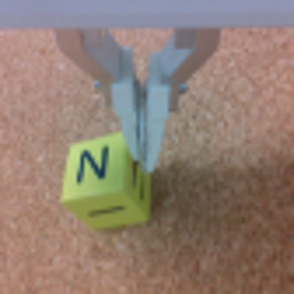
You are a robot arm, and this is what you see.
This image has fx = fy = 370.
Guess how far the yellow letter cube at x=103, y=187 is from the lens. 17.5 cm.
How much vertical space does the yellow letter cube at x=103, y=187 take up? 3.7 cm.
